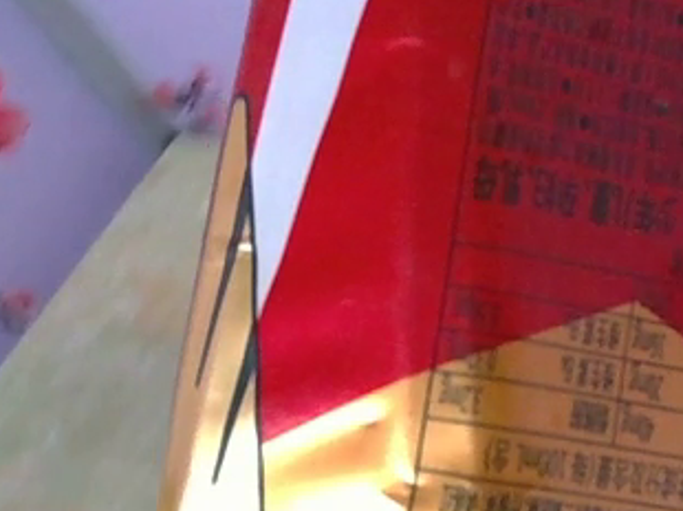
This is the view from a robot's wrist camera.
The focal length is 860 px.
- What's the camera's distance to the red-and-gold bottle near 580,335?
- Relative to the camera, the red-and-gold bottle near 580,335 sits at a depth of 5 cm.
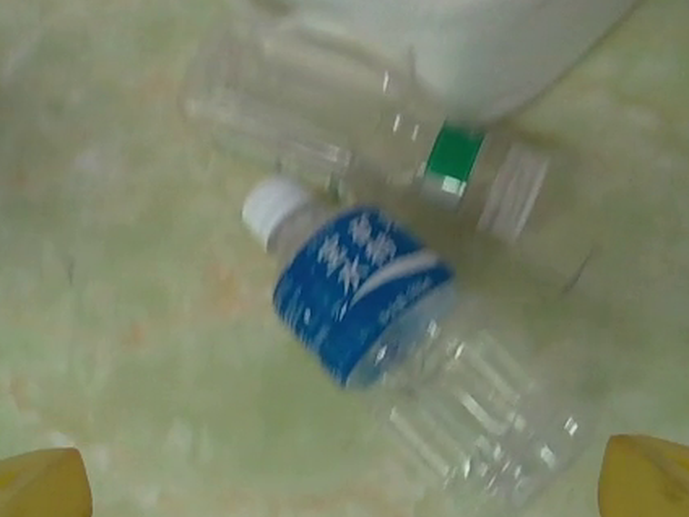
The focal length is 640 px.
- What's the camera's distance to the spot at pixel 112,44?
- Relative to the camera, the spot at pixel 112,44 sits at a depth of 37 cm.
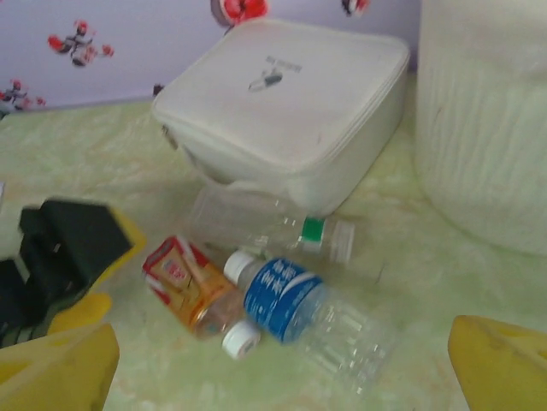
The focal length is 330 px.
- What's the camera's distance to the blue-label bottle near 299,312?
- Relative to the camera, the blue-label bottle near 299,312 sits at a depth of 26 cm.
